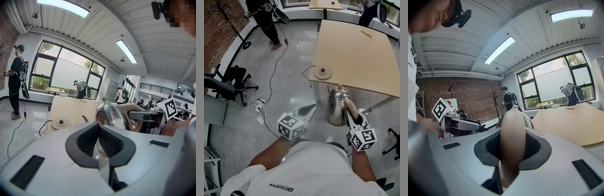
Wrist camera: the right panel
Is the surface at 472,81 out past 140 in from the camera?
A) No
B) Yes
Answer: A) No
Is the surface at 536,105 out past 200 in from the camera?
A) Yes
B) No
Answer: B) No
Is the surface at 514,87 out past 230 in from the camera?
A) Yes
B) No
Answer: B) No
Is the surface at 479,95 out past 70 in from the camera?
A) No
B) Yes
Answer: B) Yes
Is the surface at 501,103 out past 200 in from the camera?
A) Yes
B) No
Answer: B) No
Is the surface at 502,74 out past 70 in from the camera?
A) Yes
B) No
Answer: A) Yes
